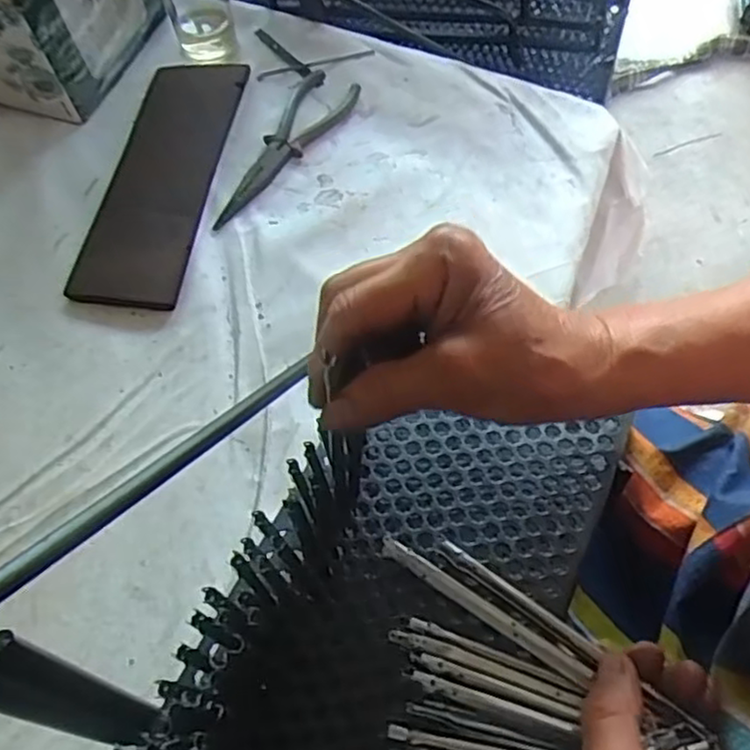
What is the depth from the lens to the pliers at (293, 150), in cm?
59.2
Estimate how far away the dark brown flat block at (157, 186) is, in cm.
57.9
